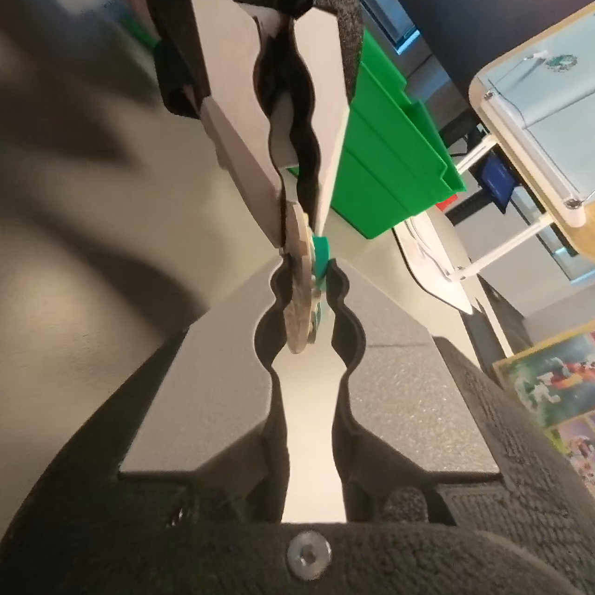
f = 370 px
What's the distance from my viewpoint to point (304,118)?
The range from the camera to point (304,118) is 16.1cm.

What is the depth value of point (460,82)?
In this image, the depth of point (460,82) is roughly 130.5cm.

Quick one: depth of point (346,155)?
The camera is separated from point (346,155) by 31.4cm.

